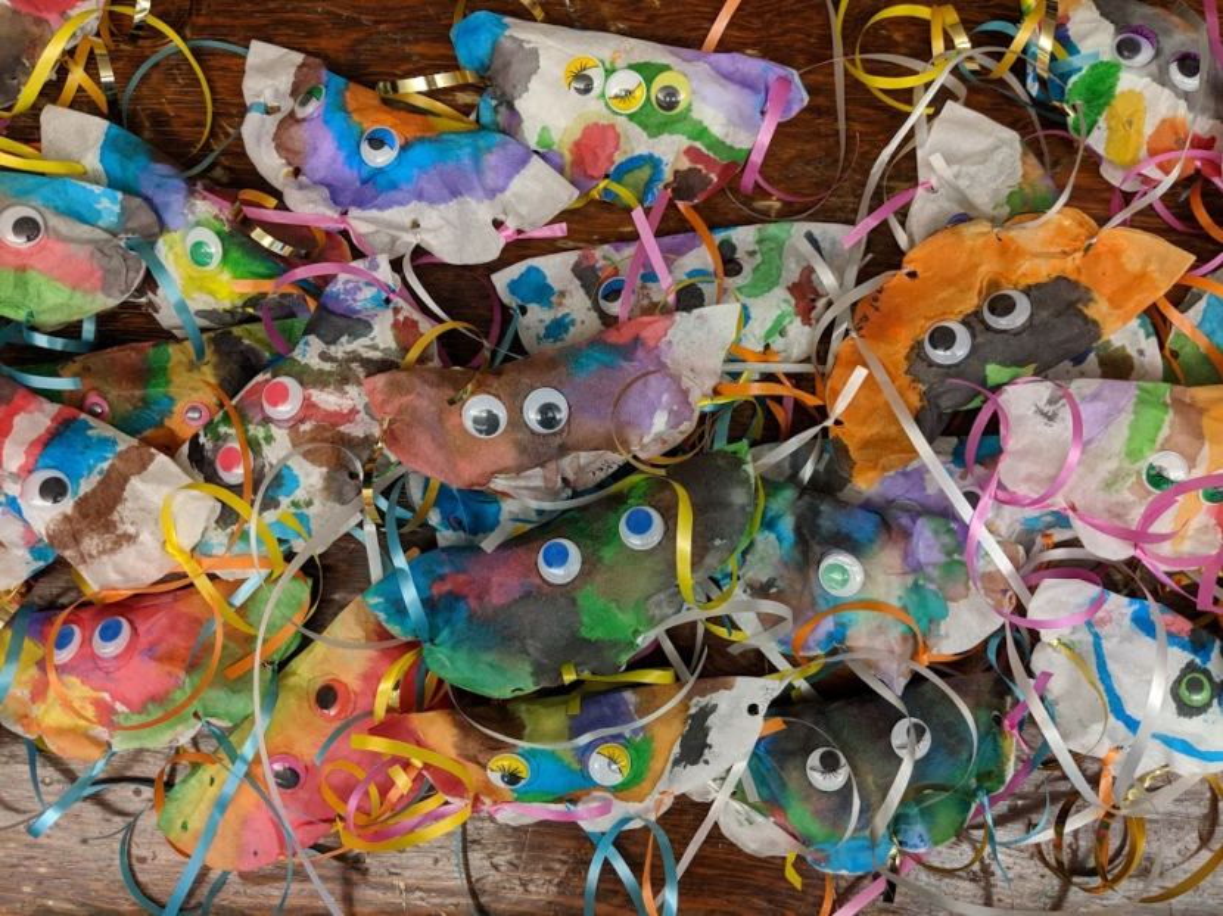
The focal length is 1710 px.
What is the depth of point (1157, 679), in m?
0.72
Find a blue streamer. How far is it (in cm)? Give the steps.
Location: (170, 292)
Endpoints: (139, 239), (202, 361)
Span in the image = √((202 - 139)² + (361 - 239)²) = 137 px
Real span ≈ 6.1 cm
Distance from the camera = focal length × real span / span in the image = 1710 × 6.1 / 137 = 76.1 cm
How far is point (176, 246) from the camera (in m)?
0.75
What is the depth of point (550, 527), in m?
0.73
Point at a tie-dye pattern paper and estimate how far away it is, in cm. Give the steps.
Location: (575, 582)
Endpoints: (425, 656), (755, 494)
Span in the image = √((755 - 425)² + (656 - 494)²) = 368 px
Real span ≈ 15.4 cm
Distance from the camera = focal length × real span / span in the image = 1710 × 15.4 / 368 = 71.6 cm
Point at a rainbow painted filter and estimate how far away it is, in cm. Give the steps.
Location: (389, 162)
Endpoints: (245, 97), (542, 224)
Span in the image = √((542 - 245)² + (224 - 97)²) = 323 px
Real span ≈ 14.2 cm
Distance from the camera = focal length × real span / span in the image = 1710 × 14.2 / 323 = 75.2 cm
